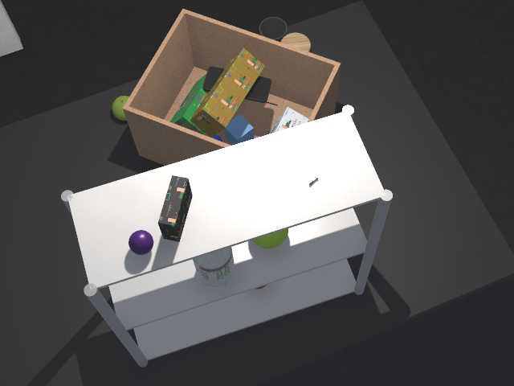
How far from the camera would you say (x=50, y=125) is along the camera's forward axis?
6.316ft

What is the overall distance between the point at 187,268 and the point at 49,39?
1.751 meters

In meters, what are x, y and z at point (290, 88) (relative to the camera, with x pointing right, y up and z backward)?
(0.083, 0.258, -1.881)

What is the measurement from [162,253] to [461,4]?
6.936 ft

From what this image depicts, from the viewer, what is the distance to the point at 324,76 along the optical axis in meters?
1.772

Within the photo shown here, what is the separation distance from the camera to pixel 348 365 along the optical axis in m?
2.349

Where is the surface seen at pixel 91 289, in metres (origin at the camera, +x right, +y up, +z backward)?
(-0.262, -0.152, -1.205)

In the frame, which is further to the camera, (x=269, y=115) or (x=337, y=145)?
(x=269, y=115)

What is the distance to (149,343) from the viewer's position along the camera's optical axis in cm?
166.8

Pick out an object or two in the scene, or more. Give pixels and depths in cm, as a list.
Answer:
- box (175, 208): 118.8 cm

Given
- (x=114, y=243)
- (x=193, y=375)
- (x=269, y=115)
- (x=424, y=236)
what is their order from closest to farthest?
(x=114, y=243) < (x=193, y=375) < (x=424, y=236) < (x=269, y=115)

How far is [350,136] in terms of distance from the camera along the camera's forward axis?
131.0 cm

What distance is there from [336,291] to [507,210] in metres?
1.091

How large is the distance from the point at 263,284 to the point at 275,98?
24.94 inches

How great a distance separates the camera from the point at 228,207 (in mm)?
1259

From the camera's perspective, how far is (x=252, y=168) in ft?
4.229

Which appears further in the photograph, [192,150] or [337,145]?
[192,150]

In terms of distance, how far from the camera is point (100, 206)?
1.267 m
